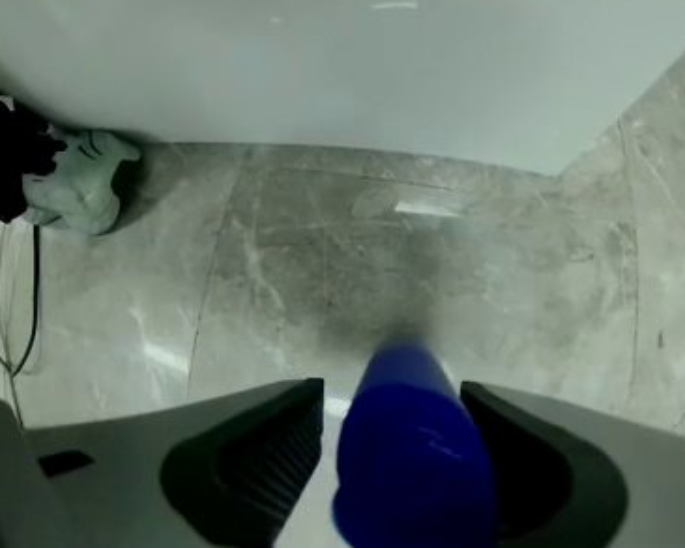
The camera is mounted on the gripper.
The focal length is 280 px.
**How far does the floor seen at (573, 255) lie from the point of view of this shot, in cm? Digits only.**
19.3

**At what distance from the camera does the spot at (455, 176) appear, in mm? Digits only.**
220

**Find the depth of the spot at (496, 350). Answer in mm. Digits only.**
198

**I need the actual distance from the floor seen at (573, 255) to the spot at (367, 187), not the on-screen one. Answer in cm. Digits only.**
19.2

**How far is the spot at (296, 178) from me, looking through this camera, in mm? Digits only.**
248

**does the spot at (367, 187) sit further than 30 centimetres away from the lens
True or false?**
False.

